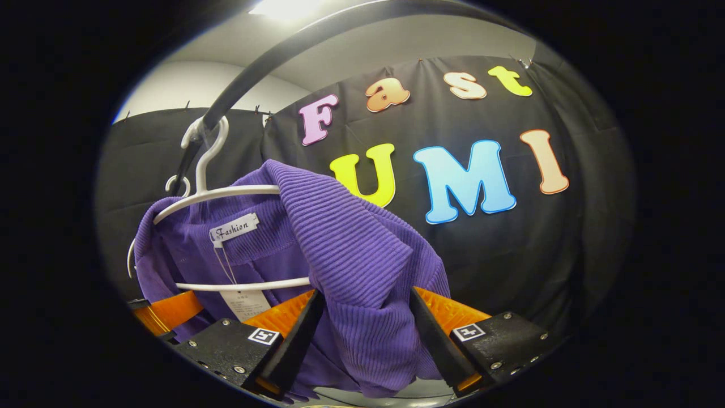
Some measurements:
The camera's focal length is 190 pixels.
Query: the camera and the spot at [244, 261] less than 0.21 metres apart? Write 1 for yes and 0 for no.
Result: 1
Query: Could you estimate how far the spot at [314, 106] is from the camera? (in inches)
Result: 34.9 inches
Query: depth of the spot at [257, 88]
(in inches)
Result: 52.4 inches
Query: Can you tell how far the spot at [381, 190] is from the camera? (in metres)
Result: 0.702 metres
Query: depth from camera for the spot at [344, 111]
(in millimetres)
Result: 801 millimetres
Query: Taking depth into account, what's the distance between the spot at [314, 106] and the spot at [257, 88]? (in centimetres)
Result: 131.1 centimetres
